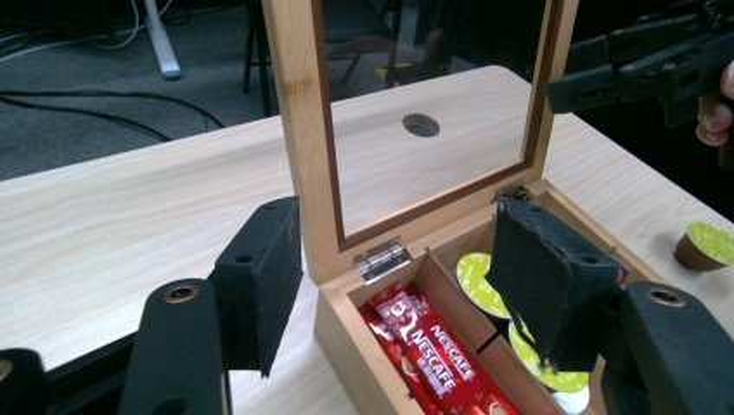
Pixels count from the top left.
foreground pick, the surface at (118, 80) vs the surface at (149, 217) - The surface at (149, 217).
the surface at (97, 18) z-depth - 4.5 feet.
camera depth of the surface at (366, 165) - 0.7 feet.
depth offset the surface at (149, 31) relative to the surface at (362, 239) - 4.6 feet.
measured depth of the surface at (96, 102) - 4.4 feet.
